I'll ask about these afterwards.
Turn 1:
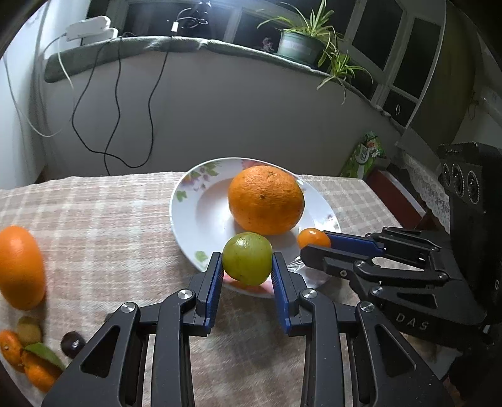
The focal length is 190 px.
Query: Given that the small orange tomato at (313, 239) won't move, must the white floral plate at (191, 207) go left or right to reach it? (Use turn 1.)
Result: Right
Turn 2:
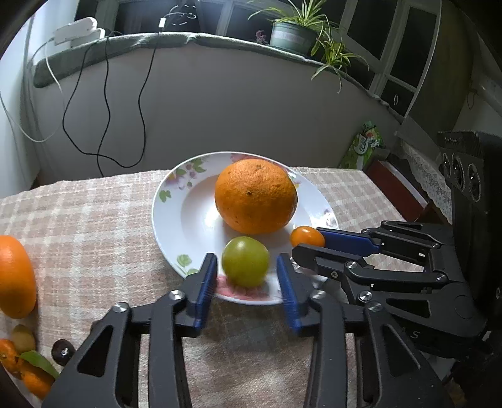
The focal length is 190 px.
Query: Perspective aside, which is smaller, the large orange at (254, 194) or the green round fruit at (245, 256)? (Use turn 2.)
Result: The green round fruit
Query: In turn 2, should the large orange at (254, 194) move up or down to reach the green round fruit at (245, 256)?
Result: Down
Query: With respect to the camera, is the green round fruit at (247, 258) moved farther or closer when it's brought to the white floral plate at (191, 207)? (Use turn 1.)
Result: Farther
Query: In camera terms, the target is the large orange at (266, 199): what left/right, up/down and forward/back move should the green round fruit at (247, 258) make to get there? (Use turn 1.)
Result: Right by 16 millimetres; up by 36 millimetres; forward by 51 millimetres
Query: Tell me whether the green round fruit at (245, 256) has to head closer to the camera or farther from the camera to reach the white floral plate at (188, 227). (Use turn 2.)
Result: Farther
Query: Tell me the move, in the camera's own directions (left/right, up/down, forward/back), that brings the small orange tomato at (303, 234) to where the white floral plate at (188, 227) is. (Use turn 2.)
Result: Left by 95 millimetres; up by 3 millimetres; forward by 21 millimetres
